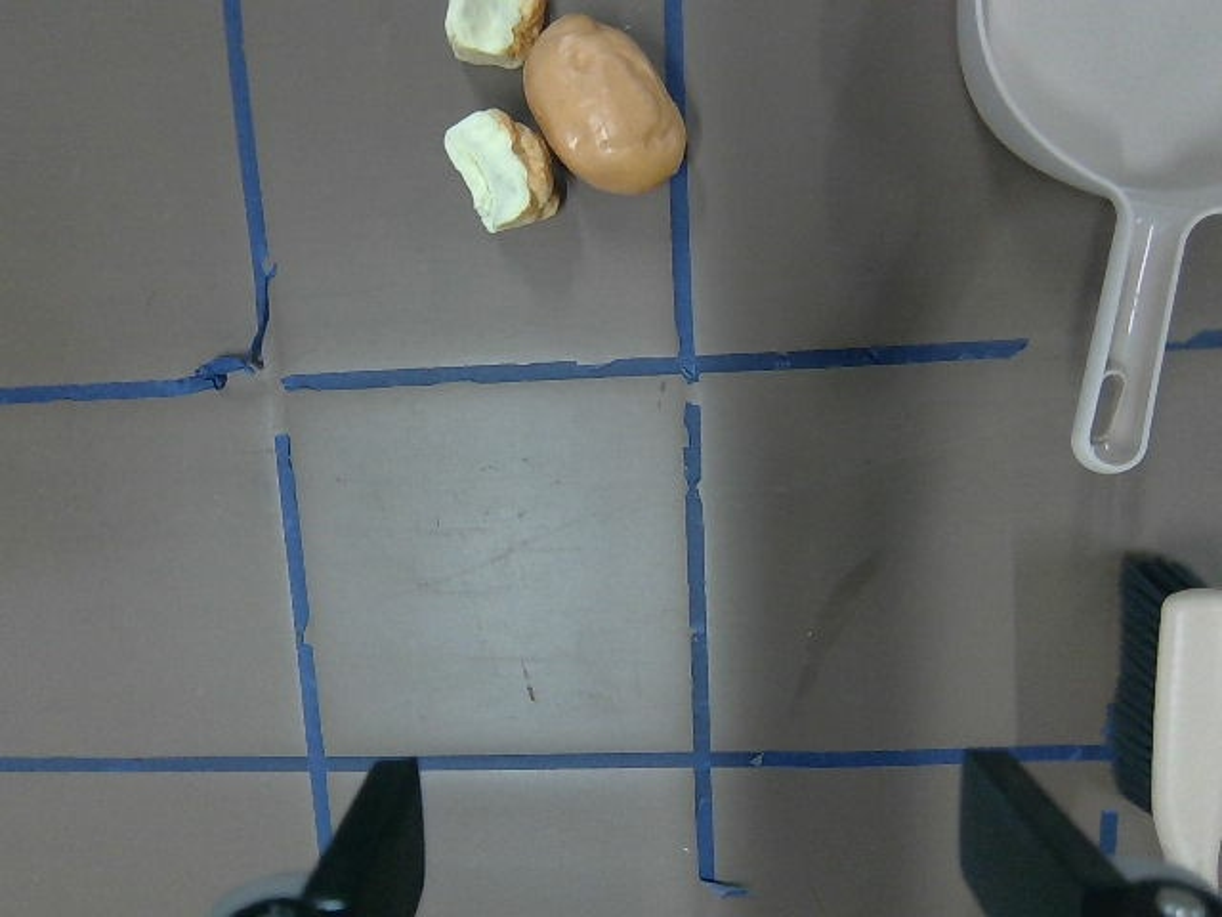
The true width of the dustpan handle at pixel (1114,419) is 0.032 m.
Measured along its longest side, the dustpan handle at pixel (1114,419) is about 0.130 m.
